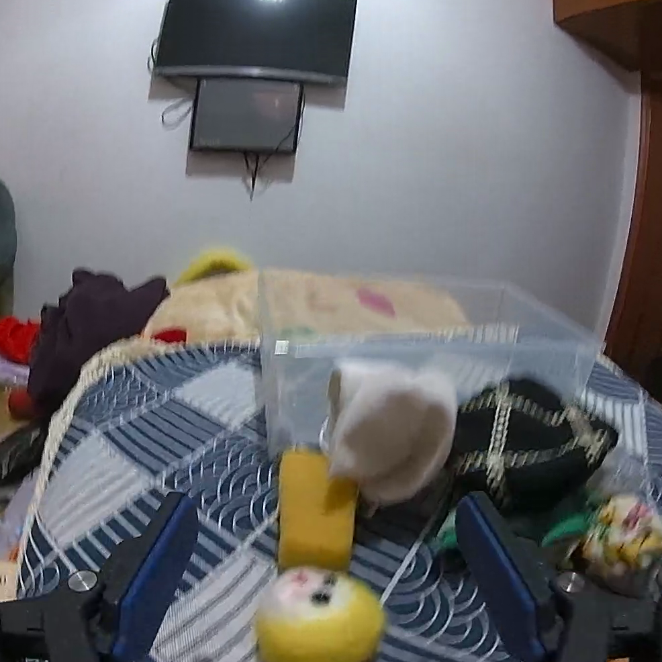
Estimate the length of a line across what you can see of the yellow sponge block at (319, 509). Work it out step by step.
Actual size ≈ 3.5 cm
Edge pixels: (278, 508), (355, 510)
Size in pixels = √((355 - 278)² + (510 - 508)²) = 77 px
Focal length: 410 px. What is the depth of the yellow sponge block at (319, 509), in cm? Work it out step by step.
Depth = focal length · actual size / size in pixels = 410 · 3.5 / 77 = 18.6 cm
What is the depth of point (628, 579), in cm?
14.6
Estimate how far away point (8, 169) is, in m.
1.103
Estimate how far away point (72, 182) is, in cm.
122.8
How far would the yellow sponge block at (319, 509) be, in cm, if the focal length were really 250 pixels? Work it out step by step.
Depth = focal length · actual size / size in pixels = 250 · 3.5 / 77 = 11.4 cm
